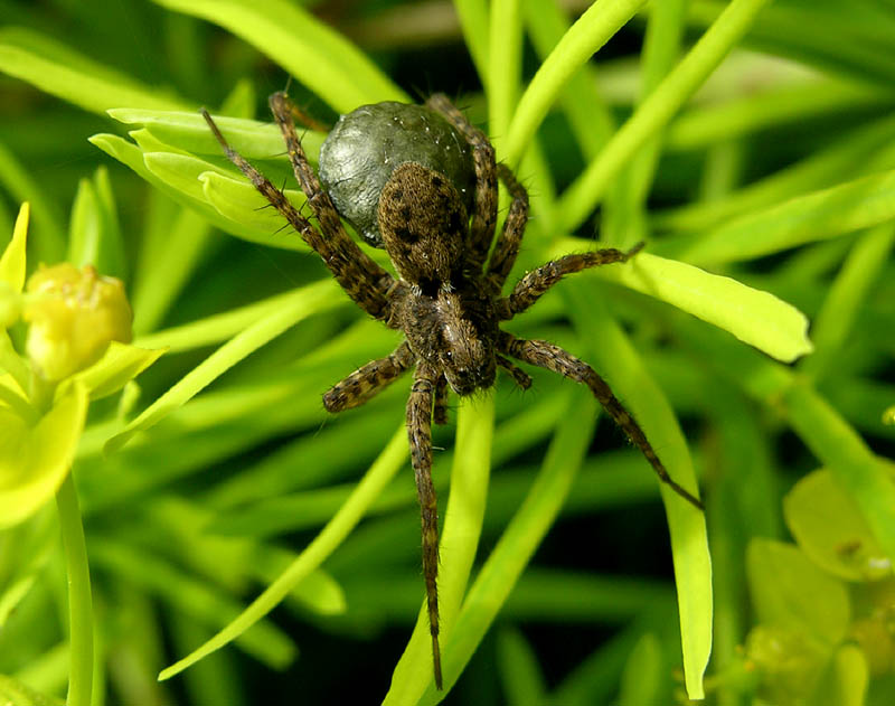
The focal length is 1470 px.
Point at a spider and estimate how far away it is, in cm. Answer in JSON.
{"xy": [435, 285], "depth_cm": 5.0}
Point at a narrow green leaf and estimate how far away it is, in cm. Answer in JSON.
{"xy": [311, 552], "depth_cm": 3.8}
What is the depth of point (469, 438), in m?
0.04
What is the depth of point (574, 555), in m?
0.06
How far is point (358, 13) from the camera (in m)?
0.06
